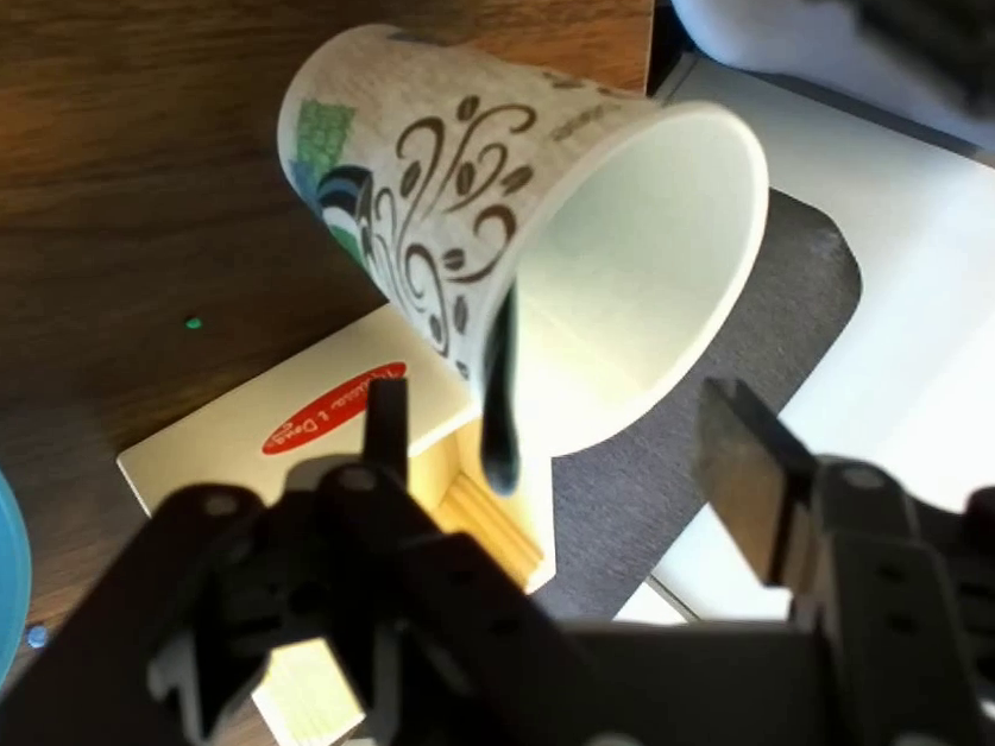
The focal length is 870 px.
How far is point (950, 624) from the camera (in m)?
0.088
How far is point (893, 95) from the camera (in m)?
1.442
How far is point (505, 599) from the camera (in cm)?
9.1
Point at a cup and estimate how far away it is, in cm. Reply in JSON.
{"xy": [489, 171], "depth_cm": 18.1}
